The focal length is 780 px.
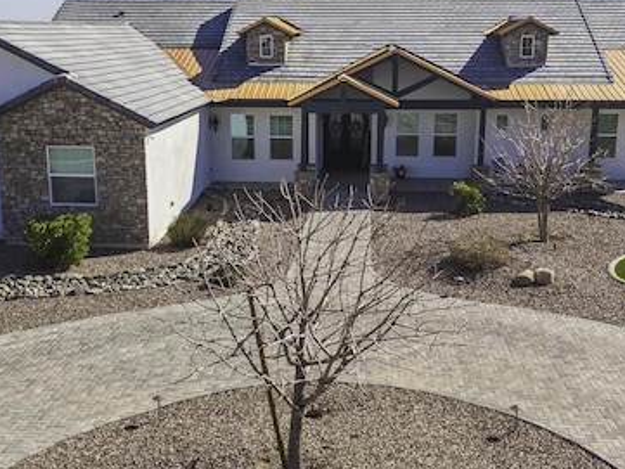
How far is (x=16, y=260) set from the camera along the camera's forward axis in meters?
18.6

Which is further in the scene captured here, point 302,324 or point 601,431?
point 601,431

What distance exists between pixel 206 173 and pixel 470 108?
9.06m

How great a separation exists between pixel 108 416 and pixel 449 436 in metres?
4.91

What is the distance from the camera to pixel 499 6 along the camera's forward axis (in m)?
30.5

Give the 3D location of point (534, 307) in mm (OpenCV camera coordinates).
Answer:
(4556, 1491, 16149)

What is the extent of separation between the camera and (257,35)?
28.0 m

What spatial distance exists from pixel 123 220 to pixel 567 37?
18.5 meters

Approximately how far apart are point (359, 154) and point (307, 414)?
18822 mm

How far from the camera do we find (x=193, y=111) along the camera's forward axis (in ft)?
78.1

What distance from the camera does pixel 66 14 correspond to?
109ft

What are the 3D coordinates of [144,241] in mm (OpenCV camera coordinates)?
(-4183, 167, 19565)

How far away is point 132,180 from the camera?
19263 mm

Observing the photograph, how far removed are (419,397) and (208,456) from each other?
11.6 ft

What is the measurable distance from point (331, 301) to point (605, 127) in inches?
635

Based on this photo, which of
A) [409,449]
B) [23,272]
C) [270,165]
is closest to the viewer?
[409,449]

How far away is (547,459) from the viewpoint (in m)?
10.3

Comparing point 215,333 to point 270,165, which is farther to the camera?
point 270,165

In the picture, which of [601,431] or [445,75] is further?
[445,75]

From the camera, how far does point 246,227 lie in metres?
20.4

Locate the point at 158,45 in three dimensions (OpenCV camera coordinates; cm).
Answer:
(-605, -742, 3074)

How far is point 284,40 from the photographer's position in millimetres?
28248

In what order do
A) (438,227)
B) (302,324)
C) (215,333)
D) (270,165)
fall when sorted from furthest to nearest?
(270,165) > (438,227) > (215,333) > (302,324)
